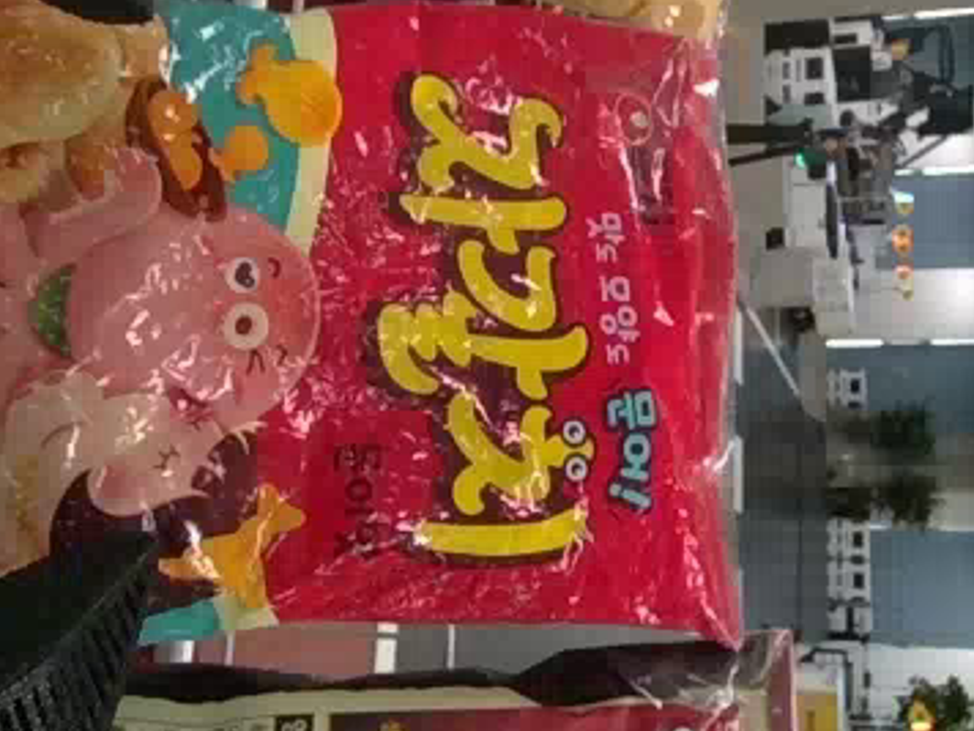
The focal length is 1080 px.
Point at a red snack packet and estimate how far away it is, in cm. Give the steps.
Location: (348, 299)
Edge pixels: (215, 4), (224, 628)
Size in the image = sqrt((224 - 215)^2 + (628 - 4)^2) = 624 px
Actual size ≈ 14.6 cm
Depth = focal length * actual size / size in the image = 1080 * 14.6 / 624 = 25.3 cm
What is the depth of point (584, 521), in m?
0.267
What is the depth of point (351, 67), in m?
0.273
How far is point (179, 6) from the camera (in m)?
0.255
